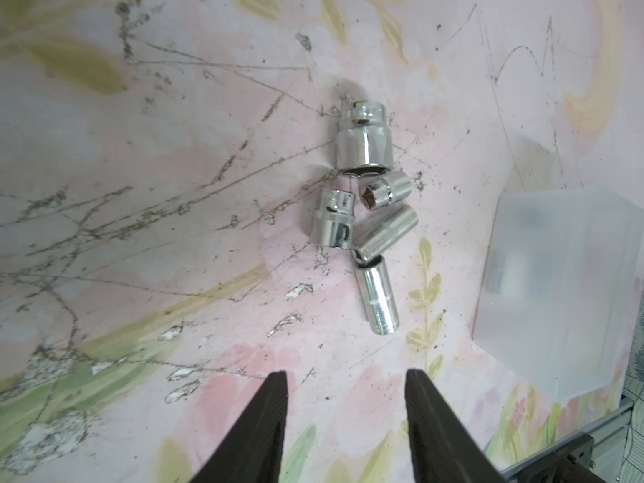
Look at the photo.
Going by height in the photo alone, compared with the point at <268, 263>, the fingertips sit lower.
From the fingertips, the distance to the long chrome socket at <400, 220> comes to 10.9 centimetres.
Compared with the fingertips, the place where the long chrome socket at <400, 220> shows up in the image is higher.
